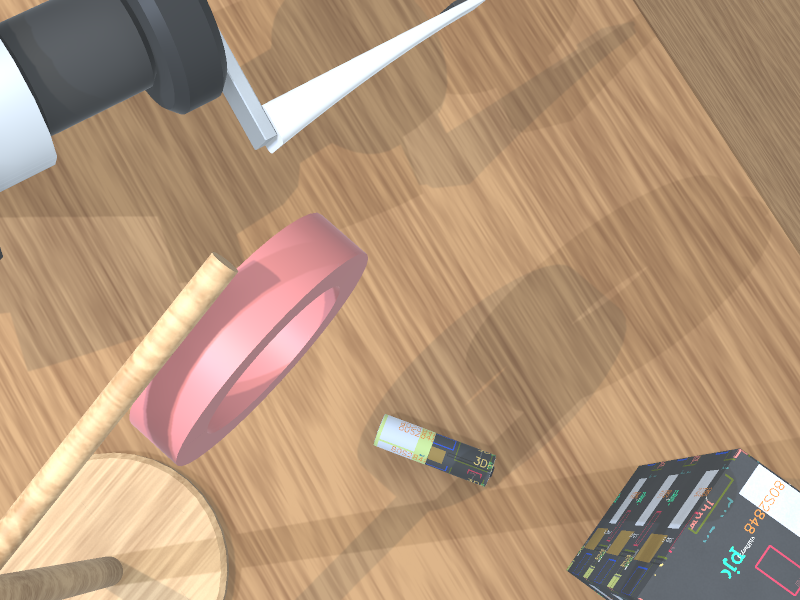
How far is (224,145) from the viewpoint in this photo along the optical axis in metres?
0.748

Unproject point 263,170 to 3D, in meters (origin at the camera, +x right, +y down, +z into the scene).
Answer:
(-0.078, -0.074, 0.746)

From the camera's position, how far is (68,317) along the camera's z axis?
2.404 ft

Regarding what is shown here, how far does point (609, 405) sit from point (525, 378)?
0.160 ft

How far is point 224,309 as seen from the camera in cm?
45.4

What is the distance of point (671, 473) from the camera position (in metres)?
0.605

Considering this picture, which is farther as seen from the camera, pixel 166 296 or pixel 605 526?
pixel 166 296

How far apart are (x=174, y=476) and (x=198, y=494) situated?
0.053ft

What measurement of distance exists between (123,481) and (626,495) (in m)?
0.270

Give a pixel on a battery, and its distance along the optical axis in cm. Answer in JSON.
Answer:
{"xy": [435, 450], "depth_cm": 70.2}

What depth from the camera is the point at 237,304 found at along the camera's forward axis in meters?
0.455

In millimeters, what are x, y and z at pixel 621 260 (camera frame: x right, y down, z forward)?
(125, -22, 737)

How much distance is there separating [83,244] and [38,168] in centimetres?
21.7

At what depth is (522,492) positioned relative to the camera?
2.351 ft

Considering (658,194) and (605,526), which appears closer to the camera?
(605,526)

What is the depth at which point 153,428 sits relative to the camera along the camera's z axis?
47.7 cm

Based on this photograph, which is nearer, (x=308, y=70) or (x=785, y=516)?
(x=785, y=516)

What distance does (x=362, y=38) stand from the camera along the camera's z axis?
2.486ft
